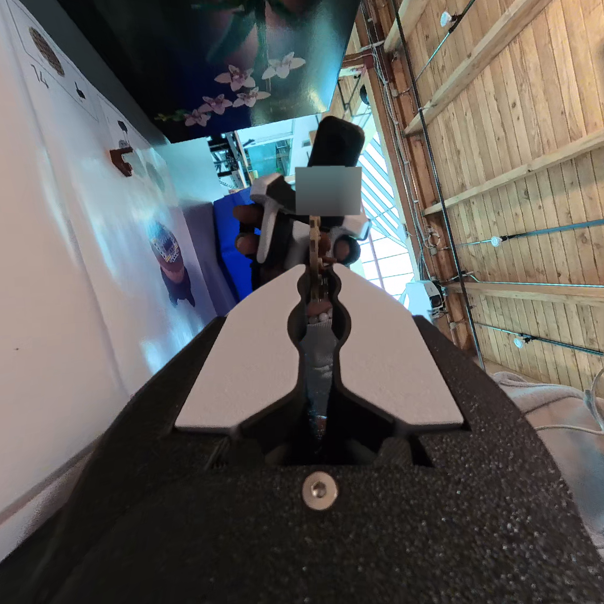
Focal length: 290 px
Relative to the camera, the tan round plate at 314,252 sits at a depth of 13 centimetres.
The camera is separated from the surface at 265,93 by 28 centimetres.
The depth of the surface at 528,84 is 250 centimetres.
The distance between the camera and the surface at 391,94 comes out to 416 centimetres.
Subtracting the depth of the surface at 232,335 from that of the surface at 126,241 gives 7 centimetres.
